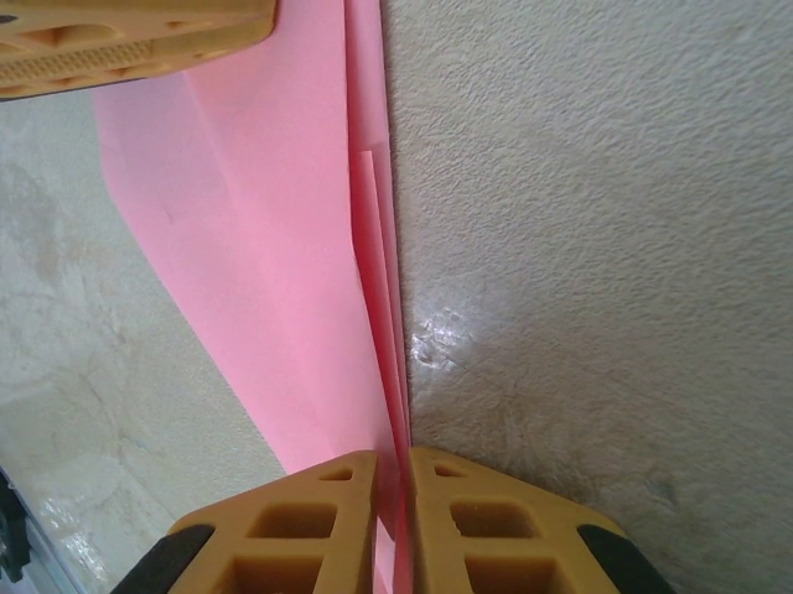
Say whether the paper at <252, 191> is less than 0.2 meters from the pincer tips. (Y/N) Answer: Y.
